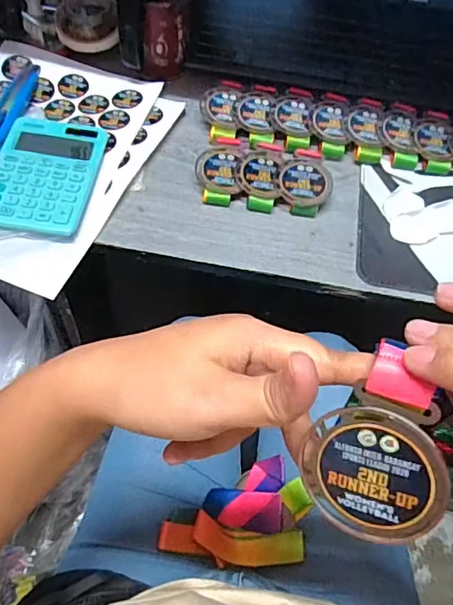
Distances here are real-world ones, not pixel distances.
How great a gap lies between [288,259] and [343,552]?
0.288m

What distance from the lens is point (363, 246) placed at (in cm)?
53.8

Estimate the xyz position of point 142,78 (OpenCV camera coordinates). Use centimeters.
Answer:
(-10.4, -27.5, 64.6)

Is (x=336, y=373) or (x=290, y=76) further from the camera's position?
(x=290, y=76)

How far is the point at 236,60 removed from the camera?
656 mm

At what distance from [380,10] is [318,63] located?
0.128 metres

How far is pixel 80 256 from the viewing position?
504mm

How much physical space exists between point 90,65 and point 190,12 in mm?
140

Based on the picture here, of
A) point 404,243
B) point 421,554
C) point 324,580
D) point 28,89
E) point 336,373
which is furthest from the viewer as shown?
point 421,554

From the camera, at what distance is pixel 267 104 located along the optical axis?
615 millimetres

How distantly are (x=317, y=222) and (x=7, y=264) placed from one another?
1.034ft

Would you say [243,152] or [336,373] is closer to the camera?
[336,373]

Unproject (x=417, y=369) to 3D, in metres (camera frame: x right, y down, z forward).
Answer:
(0.074, 0.027, 0.202)

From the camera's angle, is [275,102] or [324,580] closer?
[324,580]

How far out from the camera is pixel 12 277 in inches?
19.04

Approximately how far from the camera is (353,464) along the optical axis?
227 mm

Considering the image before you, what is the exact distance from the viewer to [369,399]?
0.217 metres

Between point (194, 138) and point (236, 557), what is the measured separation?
45.5 centimetres

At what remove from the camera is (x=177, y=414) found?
20.8cm

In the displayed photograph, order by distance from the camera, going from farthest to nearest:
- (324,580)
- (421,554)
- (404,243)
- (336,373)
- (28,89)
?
(421,554) > (28,89) > (404,243) > (324,580) > (336,373)

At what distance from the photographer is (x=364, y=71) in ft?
2.152

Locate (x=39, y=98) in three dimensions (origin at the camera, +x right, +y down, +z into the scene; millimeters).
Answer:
(-221, -241, 616)

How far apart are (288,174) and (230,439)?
1.215ft
